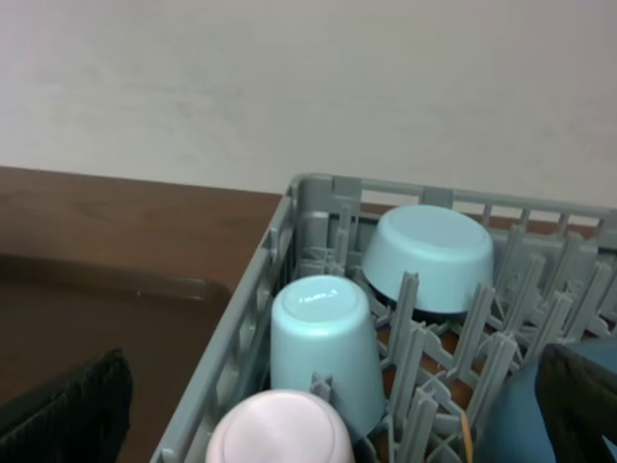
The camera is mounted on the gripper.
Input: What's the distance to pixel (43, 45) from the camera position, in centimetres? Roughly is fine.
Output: roughly 58 centimetres
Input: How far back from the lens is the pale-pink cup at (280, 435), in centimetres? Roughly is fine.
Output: roughly 17 centimetres
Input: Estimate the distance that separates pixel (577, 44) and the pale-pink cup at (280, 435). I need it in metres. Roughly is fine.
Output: roughly 0.57 metres
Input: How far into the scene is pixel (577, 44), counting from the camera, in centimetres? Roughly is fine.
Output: roughly 50 centimetres
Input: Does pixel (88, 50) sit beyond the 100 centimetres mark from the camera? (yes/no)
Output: no
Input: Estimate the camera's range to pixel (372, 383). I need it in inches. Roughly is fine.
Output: roughly 10 inches
